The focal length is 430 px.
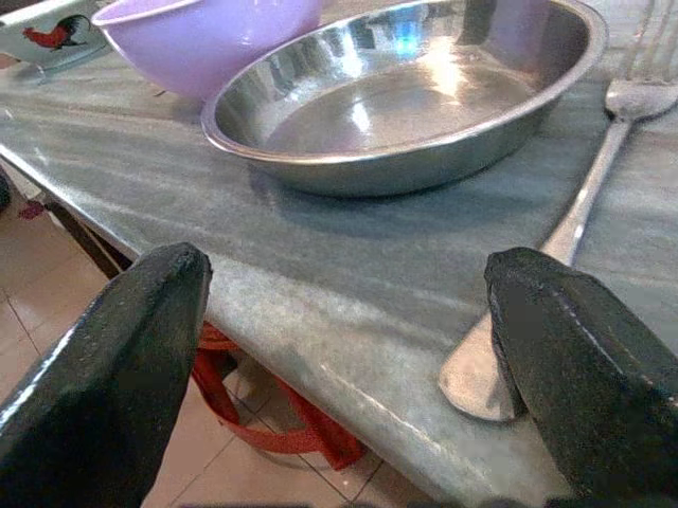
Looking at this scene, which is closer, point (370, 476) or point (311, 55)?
point (311, 55)

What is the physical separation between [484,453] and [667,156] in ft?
0.36

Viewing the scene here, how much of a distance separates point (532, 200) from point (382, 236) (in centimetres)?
4.8

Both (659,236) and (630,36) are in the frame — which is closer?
(659,236)

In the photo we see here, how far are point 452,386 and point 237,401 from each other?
989 mm

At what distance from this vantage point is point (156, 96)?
0.34m

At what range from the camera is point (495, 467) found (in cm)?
8.0

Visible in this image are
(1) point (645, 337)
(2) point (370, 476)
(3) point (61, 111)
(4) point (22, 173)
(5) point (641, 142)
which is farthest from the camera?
(2) point (370, 476)

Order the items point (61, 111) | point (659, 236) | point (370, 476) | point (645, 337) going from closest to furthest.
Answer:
1. point (645, 337)
2. point (659, 236)
3. point (61, 111)
4. point (370, 476)

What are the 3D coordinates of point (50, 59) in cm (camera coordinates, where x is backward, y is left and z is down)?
(-52.8, 35.2, -23.2)

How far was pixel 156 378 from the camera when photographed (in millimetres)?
71

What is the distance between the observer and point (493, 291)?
0.10 metres

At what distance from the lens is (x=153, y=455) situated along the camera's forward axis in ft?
0.23

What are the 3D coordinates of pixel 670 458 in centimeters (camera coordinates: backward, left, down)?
(-5.1, -4.0, 2.5)

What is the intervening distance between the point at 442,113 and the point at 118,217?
157mm

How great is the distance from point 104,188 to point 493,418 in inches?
8.85

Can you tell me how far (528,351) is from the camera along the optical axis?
8.2cm

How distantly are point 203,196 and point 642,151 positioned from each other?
16.8 cm

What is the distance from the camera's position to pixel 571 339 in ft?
0.21

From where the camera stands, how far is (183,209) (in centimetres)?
19.1

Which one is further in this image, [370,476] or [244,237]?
[370,476]

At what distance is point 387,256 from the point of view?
133mm

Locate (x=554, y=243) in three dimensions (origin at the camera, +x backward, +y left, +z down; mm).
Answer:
(-115, -59, -1)
